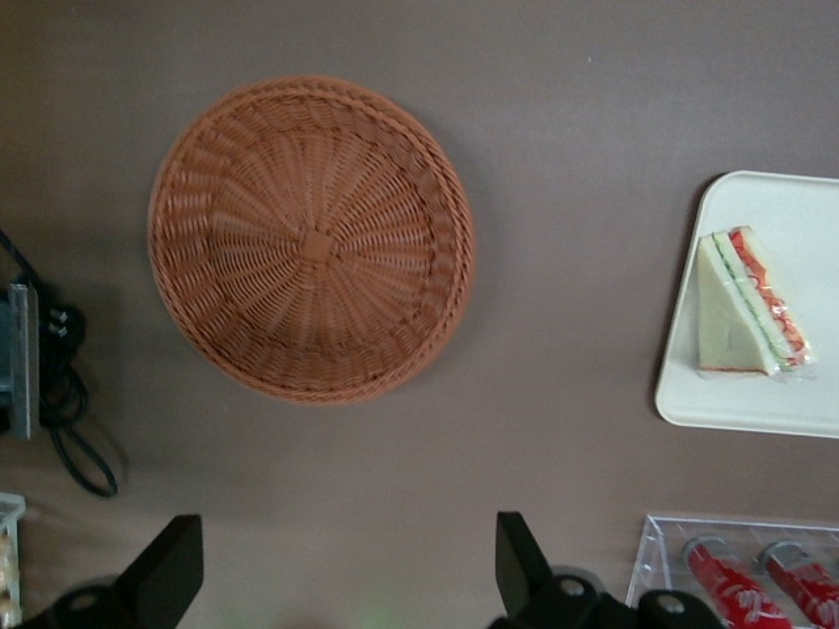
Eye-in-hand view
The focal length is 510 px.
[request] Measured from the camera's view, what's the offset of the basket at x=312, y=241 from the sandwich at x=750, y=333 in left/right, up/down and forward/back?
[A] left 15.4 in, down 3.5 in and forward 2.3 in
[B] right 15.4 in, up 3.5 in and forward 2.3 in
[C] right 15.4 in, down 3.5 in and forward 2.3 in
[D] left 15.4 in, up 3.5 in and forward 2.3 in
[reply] D
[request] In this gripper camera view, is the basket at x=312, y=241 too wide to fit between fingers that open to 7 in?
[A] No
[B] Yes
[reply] B
